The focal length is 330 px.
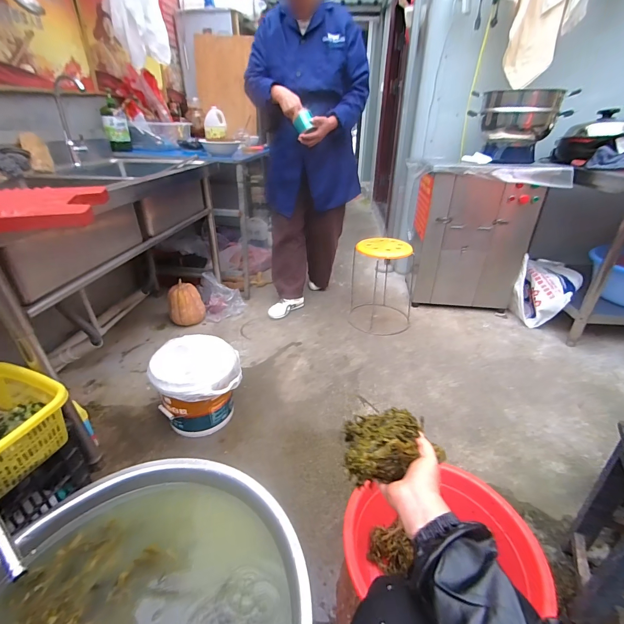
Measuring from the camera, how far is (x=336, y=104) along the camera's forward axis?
1.46m

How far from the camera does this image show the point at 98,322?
1614 mm

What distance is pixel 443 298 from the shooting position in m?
1.83

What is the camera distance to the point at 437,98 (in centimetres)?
182.3

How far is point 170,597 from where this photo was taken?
0.65 m

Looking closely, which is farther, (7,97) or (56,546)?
(7,97)

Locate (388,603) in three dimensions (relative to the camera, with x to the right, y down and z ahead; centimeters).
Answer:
(9.0, 34.4, 39.1)

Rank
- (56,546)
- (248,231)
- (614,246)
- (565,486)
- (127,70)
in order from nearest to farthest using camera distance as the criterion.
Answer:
(56,546) < (565,486) < (614,246) < (127,70) < (248,231)

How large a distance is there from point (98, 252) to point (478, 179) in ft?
5.21

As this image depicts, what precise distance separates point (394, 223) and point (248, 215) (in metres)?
1.10

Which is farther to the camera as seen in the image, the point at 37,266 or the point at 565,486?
the point at 565,486

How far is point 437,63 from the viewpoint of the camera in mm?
1756

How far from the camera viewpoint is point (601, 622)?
28.67 inches

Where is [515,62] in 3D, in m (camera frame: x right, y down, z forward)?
(0.991, -1.212, 1.609)

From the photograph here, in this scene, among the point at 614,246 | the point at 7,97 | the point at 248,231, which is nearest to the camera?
the point at 7,97

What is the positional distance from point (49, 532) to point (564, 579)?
46.66 inches

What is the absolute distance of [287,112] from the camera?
4.548 ft

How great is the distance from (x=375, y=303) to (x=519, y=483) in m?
1.07

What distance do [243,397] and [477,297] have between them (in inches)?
53.42

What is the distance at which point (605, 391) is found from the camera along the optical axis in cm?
137.4

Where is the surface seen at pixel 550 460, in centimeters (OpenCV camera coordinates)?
(75.5, 47.0, 104.5)

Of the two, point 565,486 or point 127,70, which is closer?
point 565,486

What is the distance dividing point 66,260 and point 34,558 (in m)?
0.67
